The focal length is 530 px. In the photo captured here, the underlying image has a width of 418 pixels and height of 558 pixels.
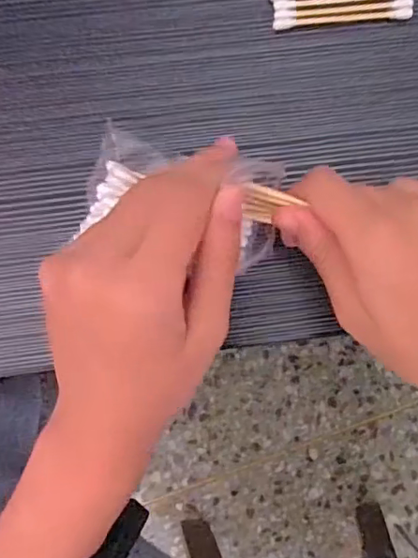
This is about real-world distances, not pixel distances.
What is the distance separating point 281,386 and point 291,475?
125 mm

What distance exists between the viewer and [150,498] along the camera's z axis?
718 millimetres

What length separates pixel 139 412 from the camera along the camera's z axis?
0.689 ft

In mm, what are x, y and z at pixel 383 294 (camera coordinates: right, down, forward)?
(69, 6, 204)

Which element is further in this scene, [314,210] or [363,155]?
[363,155]

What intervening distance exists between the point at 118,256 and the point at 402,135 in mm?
239

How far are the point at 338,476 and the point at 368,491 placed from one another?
0.155 feet

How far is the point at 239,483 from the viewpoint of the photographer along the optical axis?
71.9 cm

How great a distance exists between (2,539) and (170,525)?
0.539 m

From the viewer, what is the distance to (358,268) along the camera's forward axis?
20.8 centimetres

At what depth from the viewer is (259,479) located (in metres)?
0.716

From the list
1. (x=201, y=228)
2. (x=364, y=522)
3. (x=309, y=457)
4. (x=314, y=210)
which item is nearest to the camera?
(x=201, y=228)

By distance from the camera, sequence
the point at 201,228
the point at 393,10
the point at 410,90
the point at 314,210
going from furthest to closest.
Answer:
the point at 410,90, the point at 393,10, the point at 314,210, the point at 201,228

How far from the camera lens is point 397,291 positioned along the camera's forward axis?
201 millimetres

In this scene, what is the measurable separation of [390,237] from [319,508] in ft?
2.026

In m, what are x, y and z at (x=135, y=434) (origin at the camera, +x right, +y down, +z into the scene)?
(-0.030, 0.063, 0.213)

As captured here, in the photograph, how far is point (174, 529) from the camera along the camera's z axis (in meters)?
0.716

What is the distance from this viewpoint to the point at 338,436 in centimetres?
71.9

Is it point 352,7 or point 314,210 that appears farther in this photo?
point 352,7

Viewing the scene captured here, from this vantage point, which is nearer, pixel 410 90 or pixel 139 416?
pixel 139 416

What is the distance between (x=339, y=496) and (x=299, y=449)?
87mm

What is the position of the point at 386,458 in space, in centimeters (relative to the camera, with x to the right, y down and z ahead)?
(25.0, 25.3, 71.0)

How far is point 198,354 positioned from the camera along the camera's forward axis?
0.688 feet
